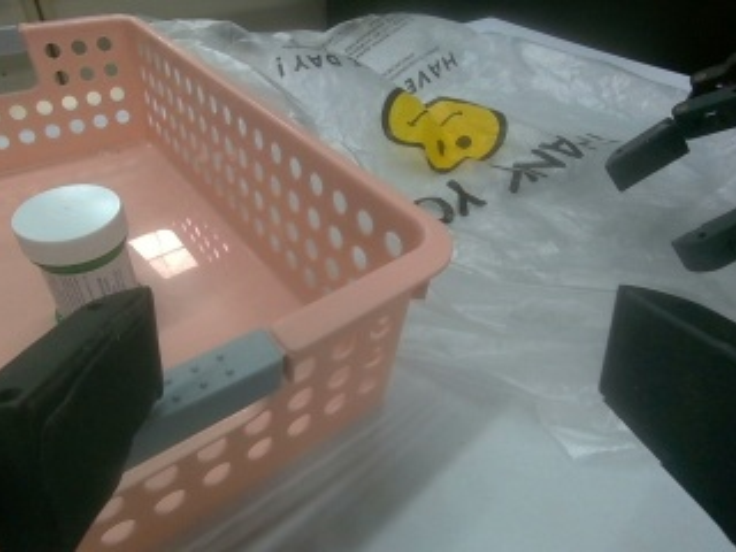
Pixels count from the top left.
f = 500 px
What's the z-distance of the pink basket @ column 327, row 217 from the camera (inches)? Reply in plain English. It's about 7.7 inches away.
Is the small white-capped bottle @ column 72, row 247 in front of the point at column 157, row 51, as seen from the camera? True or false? True.
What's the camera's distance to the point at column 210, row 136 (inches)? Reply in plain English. Roughly 10.3 inches from the viewpoint.
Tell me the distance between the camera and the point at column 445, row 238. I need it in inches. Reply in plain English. 5.9 inches.
